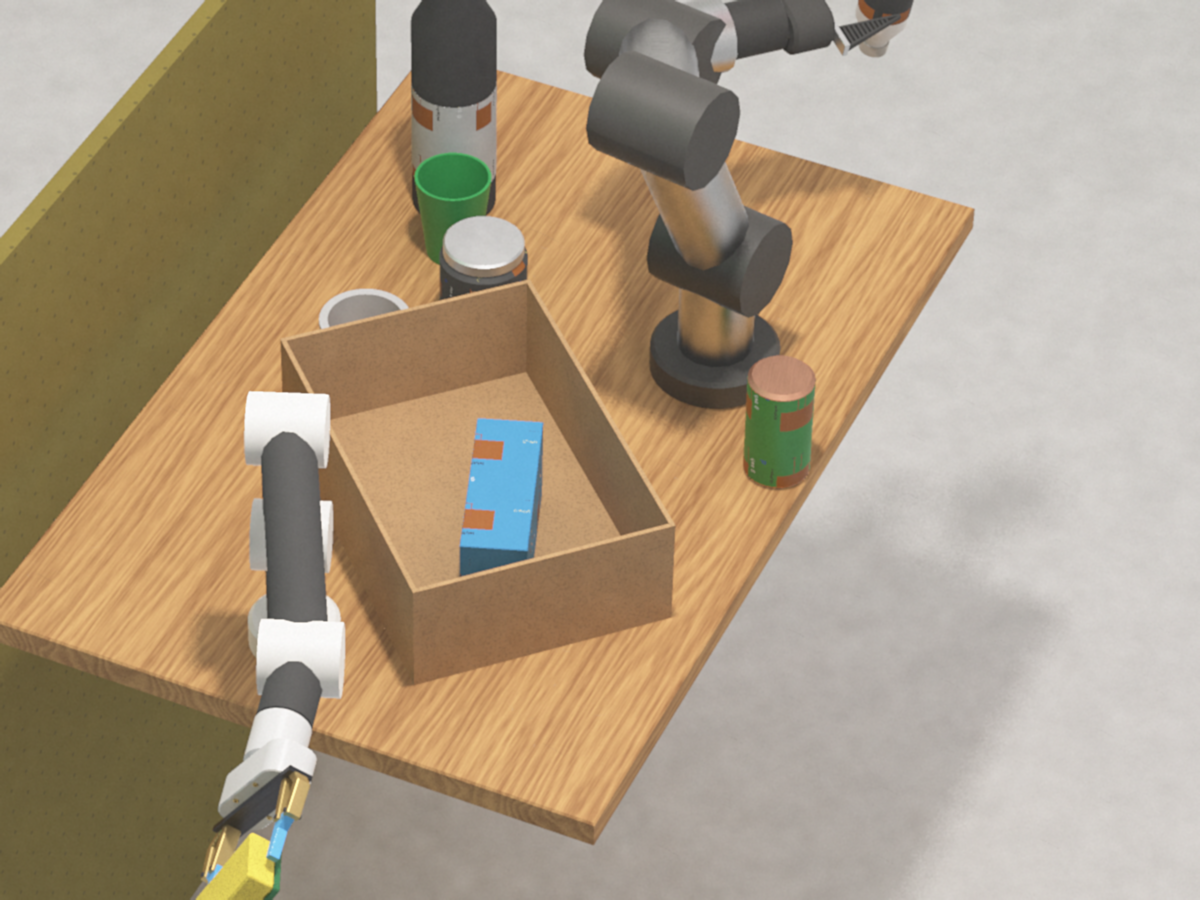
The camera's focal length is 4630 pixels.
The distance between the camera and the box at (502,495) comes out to 4.38 metres.
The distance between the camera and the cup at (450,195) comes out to 4.79 metres.
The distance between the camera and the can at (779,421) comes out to 4.47 metres.
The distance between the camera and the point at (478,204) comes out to 4.72 metres.
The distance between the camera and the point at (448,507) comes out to 4.50 metres.
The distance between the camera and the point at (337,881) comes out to 5.36 metres.
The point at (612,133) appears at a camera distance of 4.31 metres.
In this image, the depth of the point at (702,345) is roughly 4.60 metres.
